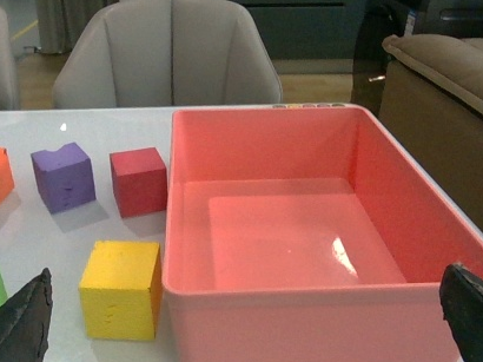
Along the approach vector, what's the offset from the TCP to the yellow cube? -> roughly 8.4 inches
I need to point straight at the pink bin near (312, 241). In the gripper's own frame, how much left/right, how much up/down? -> 5.1 inches right / 10.1 inches down
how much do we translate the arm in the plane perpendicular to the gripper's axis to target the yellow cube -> 2.5 inches left / 7.8 inches down
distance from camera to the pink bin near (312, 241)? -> roughly 20.7 inches
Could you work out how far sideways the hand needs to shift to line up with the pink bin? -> 5.1 inches right
